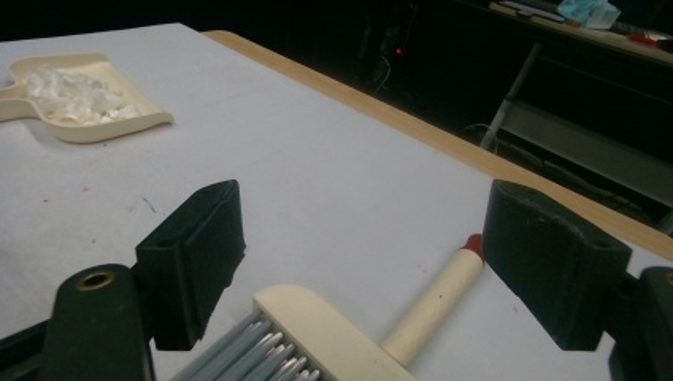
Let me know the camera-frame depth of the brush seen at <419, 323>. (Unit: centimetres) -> Around 21.4 centimetres
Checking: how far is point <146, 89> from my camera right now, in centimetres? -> Around 40.8 centimetres
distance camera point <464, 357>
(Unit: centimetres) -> Around 21.8 centimetres
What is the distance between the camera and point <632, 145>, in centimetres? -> Around 131.1 centimetres
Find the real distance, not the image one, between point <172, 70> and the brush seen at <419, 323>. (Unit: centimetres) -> Around 44.0 centimetres
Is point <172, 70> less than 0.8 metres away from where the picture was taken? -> Yes
